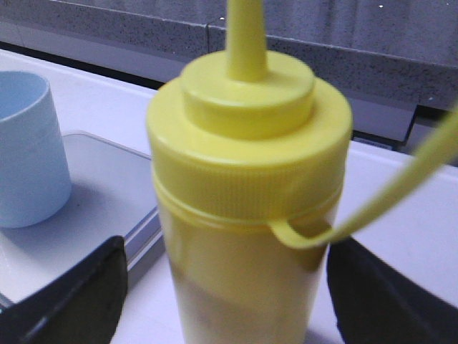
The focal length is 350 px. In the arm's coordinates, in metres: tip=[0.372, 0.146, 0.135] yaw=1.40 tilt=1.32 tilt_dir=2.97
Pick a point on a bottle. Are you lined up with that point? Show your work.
Bottle: at (250, 132)
Where the gripper would land if lowered straight down: (235, 260)
Offset right in the picture ≈ 0.005 m
Offset up in the picture ≈ 0.000 m
Picture right, in the arm's axes = (cos(yaw), sin(yaw)) = (cos(1.40), sin(1.40)) = (0.170, 0.985)
Picture up, in the arm's axes = (-sin(yaw), cos(yaw)) = (-0.985, 0.170)
Move = offset right × picture right + offset up × picture up = 0.005 × (0.170, 0.985) + 0.000 × (-0.985, 0.170) = (0.001, 0.005) m
Target = tip + move = (0.372, 0.146) + (0.001, 0.005) = (0.373, 0.151) m
Length of the move = √(0.001² + 0.005²) = 0.005 m
Lined up (within 0.02 m)? 0.005 < 0.02, so yes
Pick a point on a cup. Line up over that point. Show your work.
Cup: at (36, 184)
Where the gripper would land if lowered straight down: (235, 260)
Offset right in the picture ≈ -0.120 m
Offset up in the picture ≈ 0.095 m
Picture right, in the arm's axes = (cos(yaw), sin(yaw)) = (cos(1.40), sin(1.40)) = (0.170, 0.985)
Picture up, in the arm's axes = (-sin(yaw), cos(yaw)) = (-0.985, 0.170)
Move = offset right × picture right + offset up × picture up = -0.120 × (0.170, 0.985) + 0.095 × (-0.985, 0.170) = (-0.114, -0.102) m
Target = tip + move = (0.372, 0.146) + (-0.114, -0.102) = (0.258, 0.044) m
Length of the move = √((-0.114)² + (-0.102)²) = 0.153 m
Lined up already (within 0.02 m)? 0.153 ≥ 0.02, so no
